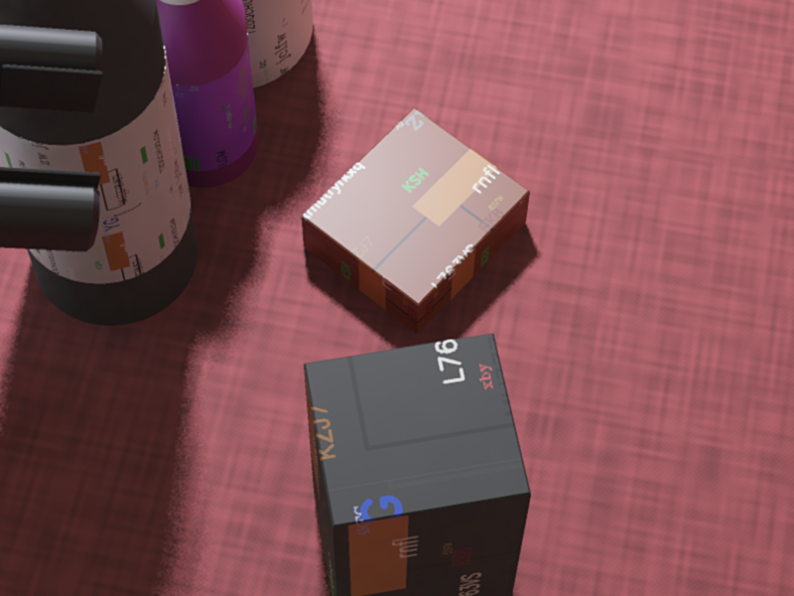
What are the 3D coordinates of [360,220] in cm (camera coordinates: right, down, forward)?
(-1.6, -3.5, 84.4)

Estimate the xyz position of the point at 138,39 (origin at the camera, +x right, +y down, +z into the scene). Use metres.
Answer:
(-0.096, -0.096, 0.694)

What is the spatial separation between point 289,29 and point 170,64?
3.95 inches

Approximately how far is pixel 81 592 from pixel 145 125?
0.203m

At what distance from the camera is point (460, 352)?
702 millimetres

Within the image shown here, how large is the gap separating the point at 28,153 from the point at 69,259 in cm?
8.1

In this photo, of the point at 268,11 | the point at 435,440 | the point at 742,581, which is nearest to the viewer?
the point at 435,440

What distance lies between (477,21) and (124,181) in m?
0.252

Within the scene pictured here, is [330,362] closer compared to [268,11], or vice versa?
[330,362]

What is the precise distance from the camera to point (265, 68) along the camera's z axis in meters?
0.895

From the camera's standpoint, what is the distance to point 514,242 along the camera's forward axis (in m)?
0.873

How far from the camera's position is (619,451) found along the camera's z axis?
823 mm

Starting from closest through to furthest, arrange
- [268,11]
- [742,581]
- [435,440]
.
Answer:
[435,440], [742,581], [268,11]

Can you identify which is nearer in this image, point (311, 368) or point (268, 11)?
point (311, 368)

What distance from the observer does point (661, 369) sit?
2.763 ft

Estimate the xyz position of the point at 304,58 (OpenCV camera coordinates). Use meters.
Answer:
(-0.046, -0.118, 0.921)

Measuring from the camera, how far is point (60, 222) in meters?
0.458

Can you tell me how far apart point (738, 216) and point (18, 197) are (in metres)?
0.495

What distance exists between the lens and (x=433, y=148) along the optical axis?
2.830 ft

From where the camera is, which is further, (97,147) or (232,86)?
(232,86)

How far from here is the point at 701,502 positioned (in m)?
0.812

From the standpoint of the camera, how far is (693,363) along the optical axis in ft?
2.768

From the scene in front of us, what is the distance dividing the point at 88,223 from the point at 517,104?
47.6 cm
